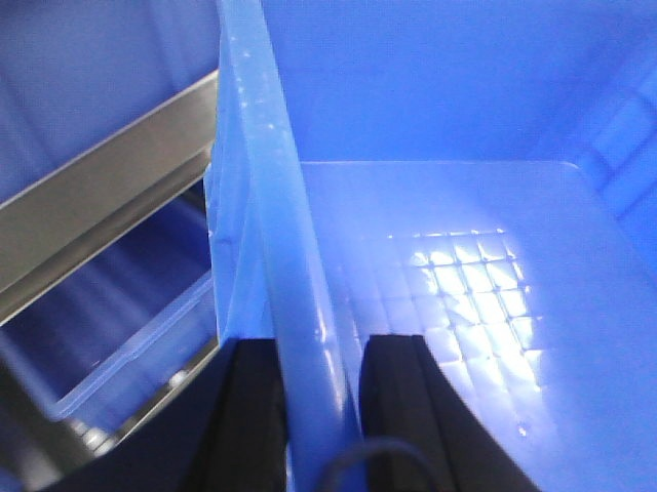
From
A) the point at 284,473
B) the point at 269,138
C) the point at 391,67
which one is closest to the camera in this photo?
the point at 284,473

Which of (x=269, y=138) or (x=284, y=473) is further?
(x=269, y=138)

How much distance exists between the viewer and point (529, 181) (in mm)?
399

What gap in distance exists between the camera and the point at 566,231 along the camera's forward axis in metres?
0.378

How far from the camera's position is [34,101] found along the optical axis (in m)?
0.348

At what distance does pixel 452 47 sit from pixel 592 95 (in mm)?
137

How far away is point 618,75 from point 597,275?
0.140 metres

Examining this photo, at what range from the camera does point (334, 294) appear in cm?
30.7

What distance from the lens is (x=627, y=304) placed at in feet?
1.147

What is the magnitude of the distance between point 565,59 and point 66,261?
404 millimetres

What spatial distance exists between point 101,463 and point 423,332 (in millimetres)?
260

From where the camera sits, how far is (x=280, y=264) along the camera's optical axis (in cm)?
10.6

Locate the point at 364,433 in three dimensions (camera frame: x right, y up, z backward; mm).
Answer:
(9, -40, -95)

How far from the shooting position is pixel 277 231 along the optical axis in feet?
0.357

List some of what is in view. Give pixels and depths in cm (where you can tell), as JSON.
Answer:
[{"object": "rail", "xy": [103, 206]}, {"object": "bin", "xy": [461, 308], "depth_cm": 32.5}]

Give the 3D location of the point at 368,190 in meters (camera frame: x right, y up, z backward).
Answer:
(0.036, 0.024, -0.363)

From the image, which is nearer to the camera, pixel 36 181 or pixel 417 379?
pixel 417 379

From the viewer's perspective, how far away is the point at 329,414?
9.5 centimetres
